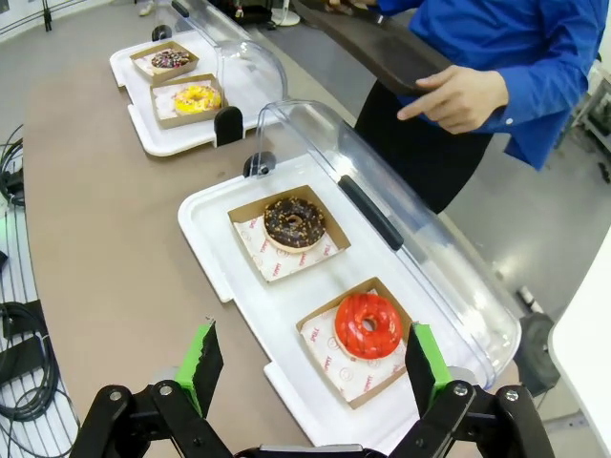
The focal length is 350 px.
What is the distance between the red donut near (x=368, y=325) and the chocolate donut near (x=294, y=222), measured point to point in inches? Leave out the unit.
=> 7.4
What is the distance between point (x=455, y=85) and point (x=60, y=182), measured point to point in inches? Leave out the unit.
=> 25.5
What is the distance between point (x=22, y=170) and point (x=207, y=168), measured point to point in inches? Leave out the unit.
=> 20.9
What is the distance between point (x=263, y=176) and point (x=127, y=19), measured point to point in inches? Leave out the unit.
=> 127.5
